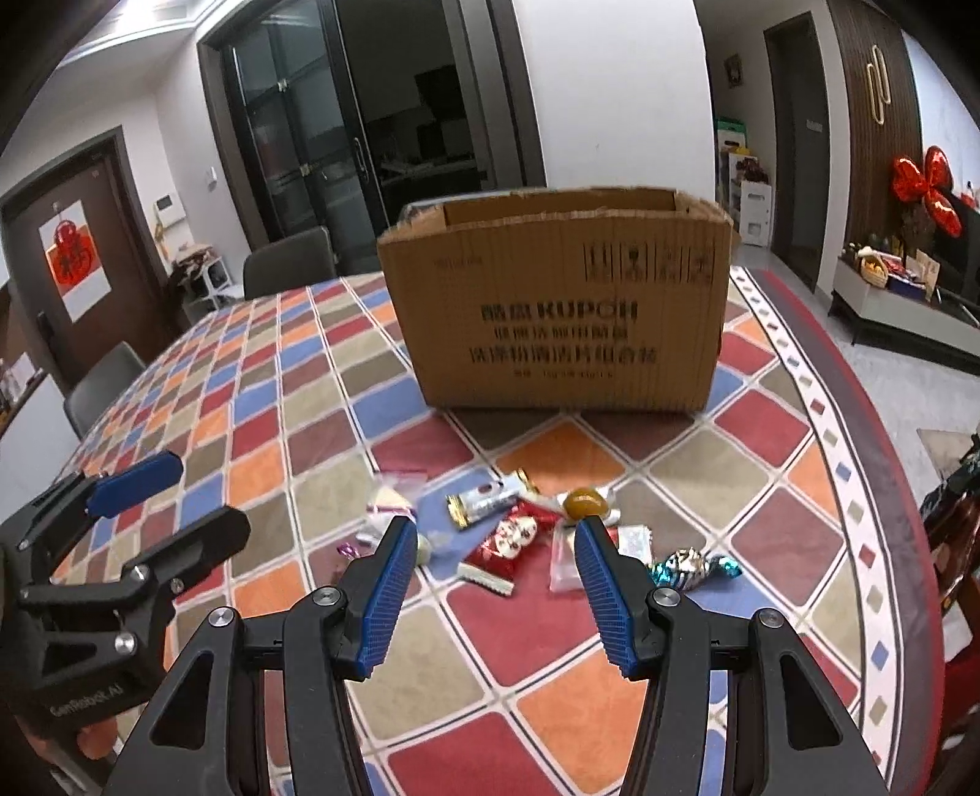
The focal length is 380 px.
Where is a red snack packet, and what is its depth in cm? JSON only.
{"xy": [491, 565], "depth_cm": 19.7}
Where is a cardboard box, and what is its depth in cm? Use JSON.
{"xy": [563, 299], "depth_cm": 22.5}
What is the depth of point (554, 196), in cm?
30.0
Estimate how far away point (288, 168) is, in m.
1.308
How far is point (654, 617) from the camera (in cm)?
7.2
